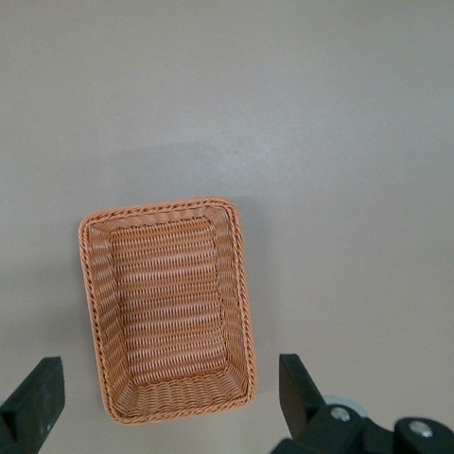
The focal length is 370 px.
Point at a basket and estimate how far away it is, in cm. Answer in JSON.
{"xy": [163, 265], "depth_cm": 61.1}
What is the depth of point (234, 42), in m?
0.586
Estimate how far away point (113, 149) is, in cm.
59.3
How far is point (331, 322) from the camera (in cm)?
63.5
